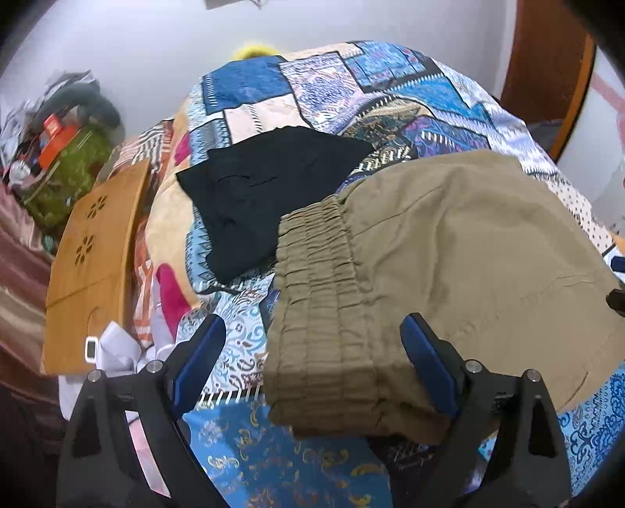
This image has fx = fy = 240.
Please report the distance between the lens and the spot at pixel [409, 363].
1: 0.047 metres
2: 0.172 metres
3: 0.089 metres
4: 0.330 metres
3: 0.089 metres
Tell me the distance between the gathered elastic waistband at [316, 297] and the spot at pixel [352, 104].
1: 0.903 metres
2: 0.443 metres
2: 0.443 metres
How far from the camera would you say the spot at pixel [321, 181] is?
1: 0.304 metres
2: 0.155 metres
1: 0.304 metres
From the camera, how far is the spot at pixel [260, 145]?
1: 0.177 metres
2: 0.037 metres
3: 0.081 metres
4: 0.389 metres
4: 0.389 metres
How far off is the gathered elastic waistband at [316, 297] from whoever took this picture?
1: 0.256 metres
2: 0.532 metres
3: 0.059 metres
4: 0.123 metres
4: 0.123 metres
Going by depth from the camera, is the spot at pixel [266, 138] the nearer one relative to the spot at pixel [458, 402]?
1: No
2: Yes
1: No
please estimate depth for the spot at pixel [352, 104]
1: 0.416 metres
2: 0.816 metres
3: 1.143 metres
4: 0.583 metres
1: 0.416 metres
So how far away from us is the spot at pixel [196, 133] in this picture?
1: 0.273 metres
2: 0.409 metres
2: 0.409 metres
